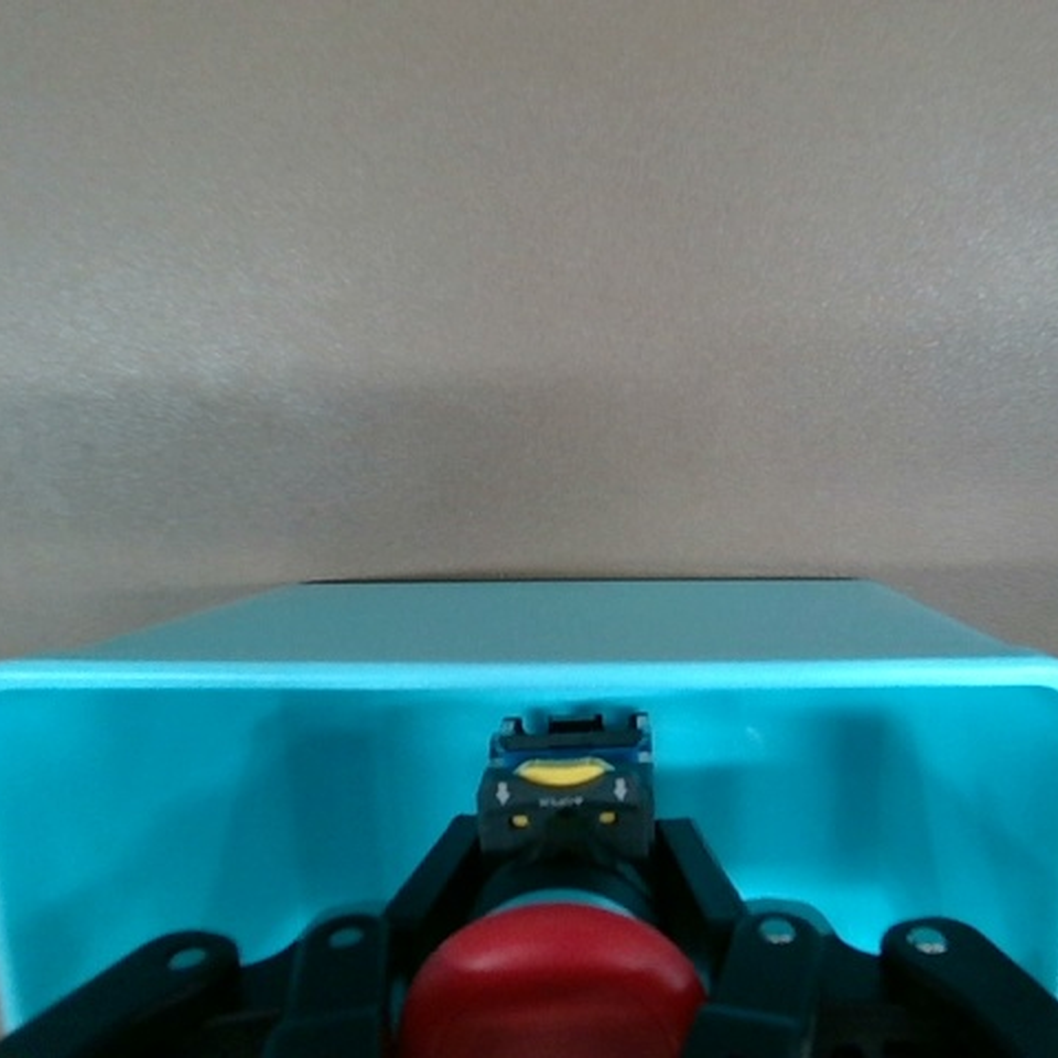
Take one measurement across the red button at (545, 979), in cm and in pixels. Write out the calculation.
True size ≈ 3.3 cm
Endpoints: (413, 979), (699, 979)
Size in pixels = 699 - 413 = 286 px
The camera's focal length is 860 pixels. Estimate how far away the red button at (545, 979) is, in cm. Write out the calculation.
Distance = focal length * true size / size in pixels = 860 * 3.3 / 286 = 9.9 cm
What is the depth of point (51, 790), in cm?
11.4
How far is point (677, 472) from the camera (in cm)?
16.7
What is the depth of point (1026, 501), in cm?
16.7
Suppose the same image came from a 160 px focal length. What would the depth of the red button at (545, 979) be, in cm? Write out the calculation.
Distance = focal length * true size / size in pixels = 160 * 3.3 / 286 = 1.8 cm
